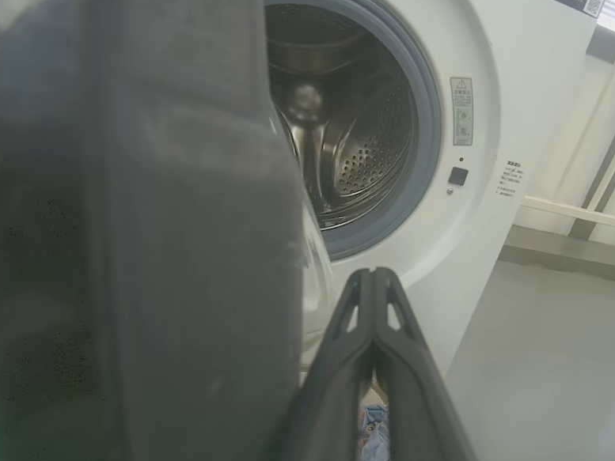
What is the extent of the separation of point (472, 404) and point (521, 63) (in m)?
0.641

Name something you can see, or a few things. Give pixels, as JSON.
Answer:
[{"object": "door", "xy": [114, 249]}]

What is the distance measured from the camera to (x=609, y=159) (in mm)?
1354

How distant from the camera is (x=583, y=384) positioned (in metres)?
0.824

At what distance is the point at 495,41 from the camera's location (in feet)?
1.305

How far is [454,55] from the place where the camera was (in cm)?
42.2

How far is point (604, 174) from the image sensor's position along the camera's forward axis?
4.516 feet

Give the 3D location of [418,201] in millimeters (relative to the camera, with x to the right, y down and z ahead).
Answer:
(147, -38, 501)

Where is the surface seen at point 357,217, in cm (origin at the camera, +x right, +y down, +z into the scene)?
(7.0, -1.7, 53.2)

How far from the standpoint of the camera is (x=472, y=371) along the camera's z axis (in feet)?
2.686

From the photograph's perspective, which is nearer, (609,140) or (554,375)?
(554,375)

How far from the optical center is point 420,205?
0.503 meters

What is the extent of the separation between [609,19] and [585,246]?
88.2cm

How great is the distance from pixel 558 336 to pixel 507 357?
241mm

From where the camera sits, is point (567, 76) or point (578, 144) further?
point (578, 144)

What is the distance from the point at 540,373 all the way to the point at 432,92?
767mm

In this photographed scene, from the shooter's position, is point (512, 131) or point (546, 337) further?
point (546, 337)

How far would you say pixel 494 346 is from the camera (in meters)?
0.908
